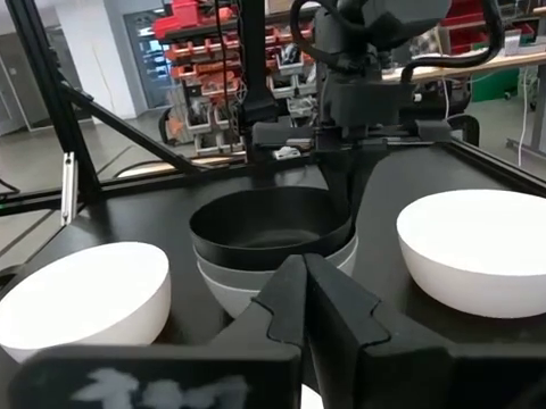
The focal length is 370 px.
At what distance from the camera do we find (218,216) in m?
0.374

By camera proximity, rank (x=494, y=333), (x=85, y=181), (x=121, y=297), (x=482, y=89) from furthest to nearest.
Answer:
(x=482, y=89), (x=85, y=181), (x=121, y=297), (x=494, y=333)

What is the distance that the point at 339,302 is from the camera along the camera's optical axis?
0.074 meters

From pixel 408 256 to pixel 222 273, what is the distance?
0.170m

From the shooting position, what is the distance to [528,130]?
3.194 meters

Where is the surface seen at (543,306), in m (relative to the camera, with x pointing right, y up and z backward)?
(0.213, -0.080, -0.292)

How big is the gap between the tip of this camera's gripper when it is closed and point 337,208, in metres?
0.258

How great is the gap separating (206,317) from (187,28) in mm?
2151

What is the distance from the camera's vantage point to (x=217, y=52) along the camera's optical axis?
2.153 m

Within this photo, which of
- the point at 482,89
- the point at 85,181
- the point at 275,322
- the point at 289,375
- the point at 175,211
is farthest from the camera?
the point at 482,89

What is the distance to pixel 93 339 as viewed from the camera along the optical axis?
0.281 meters

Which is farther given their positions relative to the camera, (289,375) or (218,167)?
(218,167)

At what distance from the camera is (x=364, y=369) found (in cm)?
5.8

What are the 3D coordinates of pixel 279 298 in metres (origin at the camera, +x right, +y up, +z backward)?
(0.001, -0.019, -0.076)

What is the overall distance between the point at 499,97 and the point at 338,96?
4601mm

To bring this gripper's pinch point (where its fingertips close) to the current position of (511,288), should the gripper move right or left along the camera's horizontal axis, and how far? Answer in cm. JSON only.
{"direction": "right", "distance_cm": 17.1}

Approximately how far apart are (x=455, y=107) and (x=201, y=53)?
74.13 inches

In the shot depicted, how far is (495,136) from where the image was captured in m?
3.196

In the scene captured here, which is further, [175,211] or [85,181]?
[85,181]

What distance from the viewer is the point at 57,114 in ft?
2.204

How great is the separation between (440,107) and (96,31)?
4182 millimetres

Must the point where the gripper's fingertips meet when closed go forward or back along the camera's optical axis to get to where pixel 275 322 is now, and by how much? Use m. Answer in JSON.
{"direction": "back", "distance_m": 0.044}

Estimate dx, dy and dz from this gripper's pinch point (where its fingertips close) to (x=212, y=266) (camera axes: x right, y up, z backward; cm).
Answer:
(-5.7, -3.0, -18.1)

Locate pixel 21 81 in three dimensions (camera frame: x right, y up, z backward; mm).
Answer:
(-3285, 1608, -4717)

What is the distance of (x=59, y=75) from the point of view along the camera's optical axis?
0.656 metres

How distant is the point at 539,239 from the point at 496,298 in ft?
0.354

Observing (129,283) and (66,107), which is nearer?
(129,283)
